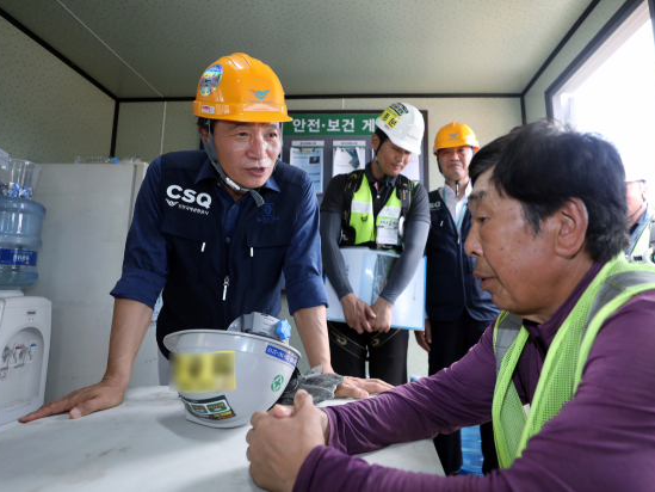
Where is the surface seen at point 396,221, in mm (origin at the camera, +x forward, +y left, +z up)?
(1955, -337, 118)

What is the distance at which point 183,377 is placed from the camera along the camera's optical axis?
69 cm

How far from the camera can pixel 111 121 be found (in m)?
3.62

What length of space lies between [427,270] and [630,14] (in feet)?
5.58

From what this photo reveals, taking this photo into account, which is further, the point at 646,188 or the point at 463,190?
the point at 463,190

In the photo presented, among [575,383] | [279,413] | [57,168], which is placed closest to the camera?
[575,383]

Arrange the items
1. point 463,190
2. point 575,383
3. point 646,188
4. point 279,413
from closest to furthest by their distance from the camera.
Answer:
point 575,383, point 279,413, point 646,188, point 463,190

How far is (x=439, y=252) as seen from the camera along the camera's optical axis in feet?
6.77

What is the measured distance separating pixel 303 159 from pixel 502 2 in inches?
68.2

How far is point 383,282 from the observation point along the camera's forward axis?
1891 mm

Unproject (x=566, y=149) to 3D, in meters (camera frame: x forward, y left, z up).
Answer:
(0.55, -0.33, 0.13)

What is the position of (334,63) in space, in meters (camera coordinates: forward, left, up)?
(3.00, -0.06, 1.34)

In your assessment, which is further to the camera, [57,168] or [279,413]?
[57,168]

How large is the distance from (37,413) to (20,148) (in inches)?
103

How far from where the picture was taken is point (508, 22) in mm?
2473

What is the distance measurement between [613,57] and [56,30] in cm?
355

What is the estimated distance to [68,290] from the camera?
100 inches

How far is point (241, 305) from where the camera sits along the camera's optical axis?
1.19 metres

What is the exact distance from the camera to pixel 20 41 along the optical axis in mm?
2754

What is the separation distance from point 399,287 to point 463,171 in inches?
32.7

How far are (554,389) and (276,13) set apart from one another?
2.62 metres

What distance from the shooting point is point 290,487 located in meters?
0.49

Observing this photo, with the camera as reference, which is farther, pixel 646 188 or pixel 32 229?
pixel 32 229
